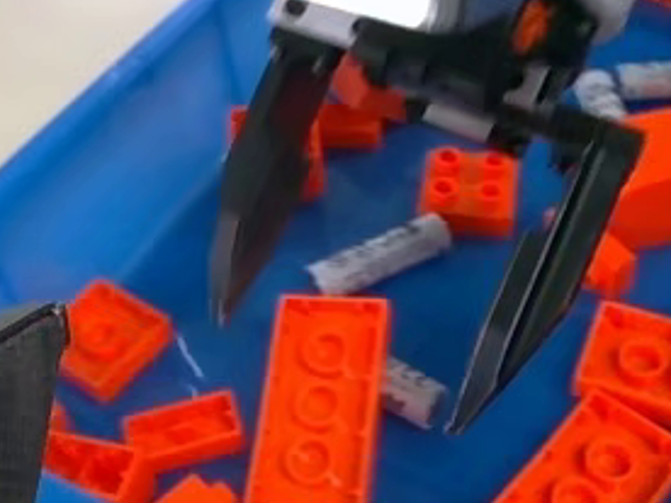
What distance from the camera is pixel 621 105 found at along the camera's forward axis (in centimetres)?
32.9

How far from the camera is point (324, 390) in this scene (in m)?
0.25

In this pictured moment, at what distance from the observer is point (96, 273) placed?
0.972 feet

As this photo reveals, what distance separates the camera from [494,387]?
225 mm

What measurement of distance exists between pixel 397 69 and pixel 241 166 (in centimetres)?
5.0

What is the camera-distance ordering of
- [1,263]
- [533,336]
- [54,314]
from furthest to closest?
[1,263] > [533,336] > [54,314]

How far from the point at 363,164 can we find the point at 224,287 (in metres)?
0.10

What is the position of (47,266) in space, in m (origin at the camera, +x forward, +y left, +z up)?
(0.277, 0.085, -0.005)

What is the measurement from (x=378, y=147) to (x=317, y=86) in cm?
8.4

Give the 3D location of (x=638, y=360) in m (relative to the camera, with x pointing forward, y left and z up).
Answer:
(0.257, -0.081, -0.030)

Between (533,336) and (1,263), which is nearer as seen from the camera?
(533,336)

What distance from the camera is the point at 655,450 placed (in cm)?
23.8

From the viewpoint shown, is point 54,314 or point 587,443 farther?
point 587,443

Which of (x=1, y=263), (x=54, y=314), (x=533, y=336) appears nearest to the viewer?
(x=54, y=314)

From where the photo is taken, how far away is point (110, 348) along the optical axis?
0.27 metres

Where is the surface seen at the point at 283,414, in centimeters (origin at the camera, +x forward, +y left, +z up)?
(25.0, 1.4, -4.3)

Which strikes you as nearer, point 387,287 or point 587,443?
point 587,443

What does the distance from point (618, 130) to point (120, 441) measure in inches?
6.01

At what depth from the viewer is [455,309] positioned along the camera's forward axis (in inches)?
11.33

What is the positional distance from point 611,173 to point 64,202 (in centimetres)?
15.3

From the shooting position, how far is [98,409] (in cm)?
26.7

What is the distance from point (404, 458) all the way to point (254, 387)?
0.05 m

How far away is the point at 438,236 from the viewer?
0.974ft
